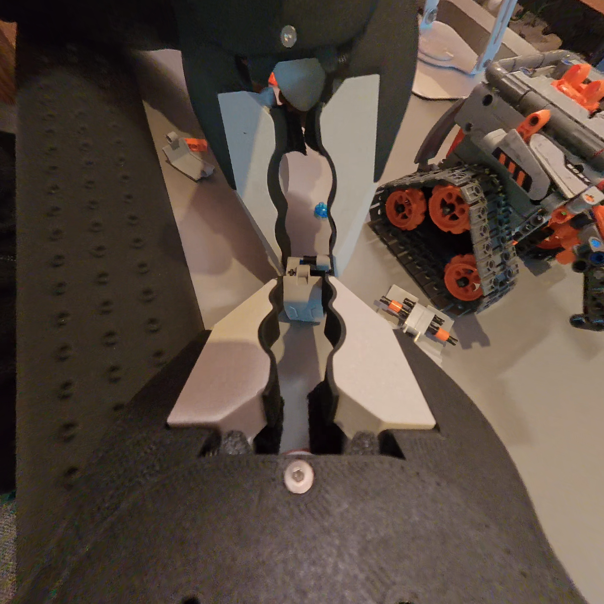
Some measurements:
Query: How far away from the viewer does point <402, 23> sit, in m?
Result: I'd say 0.091 m.
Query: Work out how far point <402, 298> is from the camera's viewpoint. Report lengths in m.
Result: The depth is 0.206 m.
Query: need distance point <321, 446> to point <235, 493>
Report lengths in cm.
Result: About 12.6 cm apart.
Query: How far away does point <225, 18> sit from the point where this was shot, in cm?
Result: Point <225, 18> sits about 9.4 cm away.
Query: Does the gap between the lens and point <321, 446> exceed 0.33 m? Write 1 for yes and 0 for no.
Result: 0
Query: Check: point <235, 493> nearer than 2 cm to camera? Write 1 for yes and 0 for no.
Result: 0
